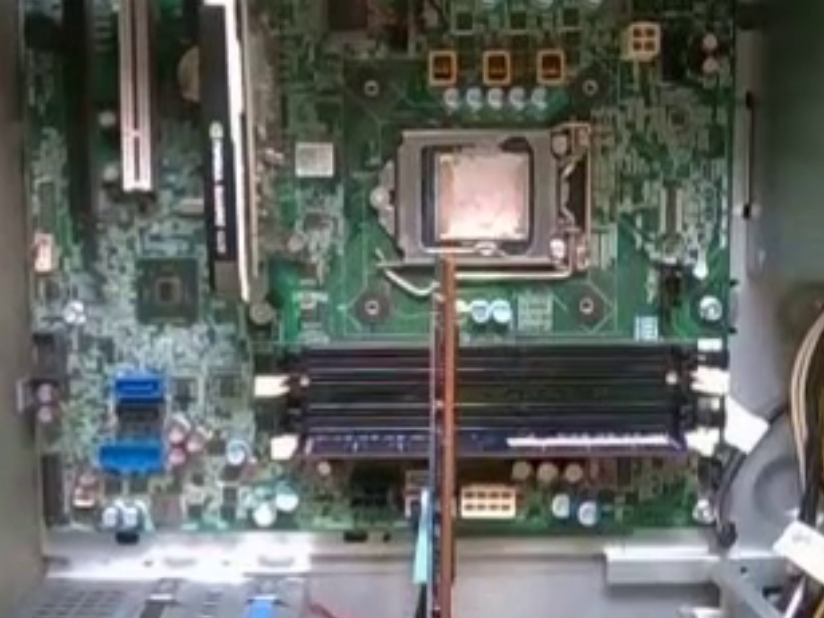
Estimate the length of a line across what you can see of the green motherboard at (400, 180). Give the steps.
True size ≈ 24.2 cm
Edge pixels: (30, 177), (728, 184)
Size in pixels = √((728 − 30)² + (184 − 177)²) = 698 px
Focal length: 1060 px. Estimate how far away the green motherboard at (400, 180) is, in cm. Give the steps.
Depth = focal length × true size / size in pixels = 1060 × 24.2 / 698 = 36.8 cm
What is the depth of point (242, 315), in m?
0.37
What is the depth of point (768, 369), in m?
0.38
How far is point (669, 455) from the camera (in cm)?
37.8
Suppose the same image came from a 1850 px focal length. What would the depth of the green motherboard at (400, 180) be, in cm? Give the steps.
Depth = focal length × true size / size in pixels = 1850 × 24.2 / 698 = 64.1 cm
